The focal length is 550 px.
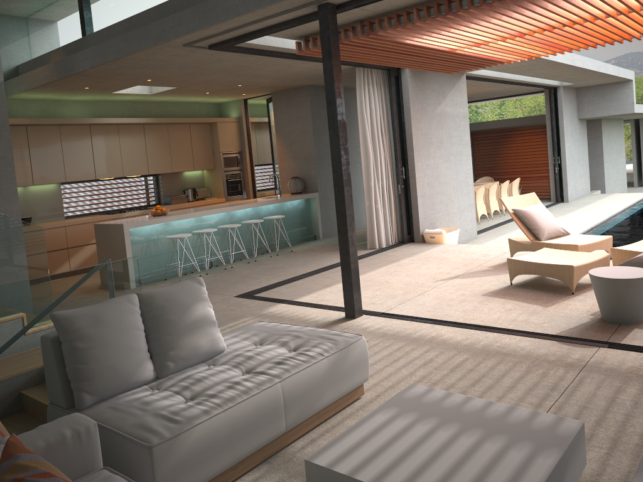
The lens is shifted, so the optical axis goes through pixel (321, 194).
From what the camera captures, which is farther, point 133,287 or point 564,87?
point 564,87

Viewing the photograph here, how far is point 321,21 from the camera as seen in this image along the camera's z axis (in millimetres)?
5120

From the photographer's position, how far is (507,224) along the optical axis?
12471 millimetres

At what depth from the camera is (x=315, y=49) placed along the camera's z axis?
6.28 meters

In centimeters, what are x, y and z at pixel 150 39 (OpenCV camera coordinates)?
(-191, -173, 618)

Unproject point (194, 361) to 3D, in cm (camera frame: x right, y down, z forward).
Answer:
(-75, 98, 326)

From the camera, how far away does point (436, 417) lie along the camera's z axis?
2672 mm

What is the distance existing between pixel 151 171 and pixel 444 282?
20.7ft

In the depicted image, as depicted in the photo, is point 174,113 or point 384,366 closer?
point 384,366

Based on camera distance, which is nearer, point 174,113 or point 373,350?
point 373,350

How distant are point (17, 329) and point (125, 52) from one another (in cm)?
414

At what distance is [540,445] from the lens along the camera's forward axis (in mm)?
2339

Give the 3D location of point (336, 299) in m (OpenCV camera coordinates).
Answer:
(0.16, 1.16, 6.10)

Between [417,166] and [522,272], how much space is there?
12.1 feet

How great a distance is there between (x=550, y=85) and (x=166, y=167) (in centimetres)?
1033

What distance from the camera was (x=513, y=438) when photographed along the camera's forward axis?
7.93 feet

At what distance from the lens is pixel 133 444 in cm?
240

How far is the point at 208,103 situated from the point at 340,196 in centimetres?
759

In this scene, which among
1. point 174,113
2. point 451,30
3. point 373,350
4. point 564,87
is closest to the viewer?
point 373,350

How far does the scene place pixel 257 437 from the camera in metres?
2.78

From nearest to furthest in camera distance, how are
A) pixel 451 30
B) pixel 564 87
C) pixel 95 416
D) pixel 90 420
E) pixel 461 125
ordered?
1. pixel 90 420
2. pixel 95 416
3. pixel 451 30
4. pixel 461 125
5. pixel 564 87

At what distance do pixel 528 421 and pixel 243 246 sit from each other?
6.94m

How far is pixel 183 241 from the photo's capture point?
807cm
